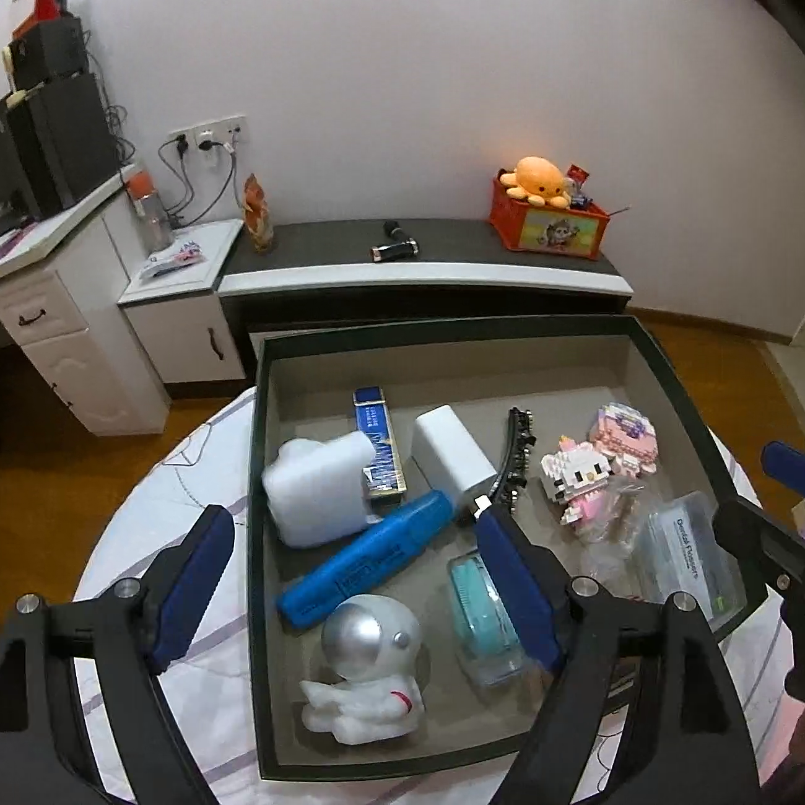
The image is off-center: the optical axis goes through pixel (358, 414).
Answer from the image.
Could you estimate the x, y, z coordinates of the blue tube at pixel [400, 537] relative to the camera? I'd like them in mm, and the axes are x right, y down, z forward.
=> (24, 65, 182)
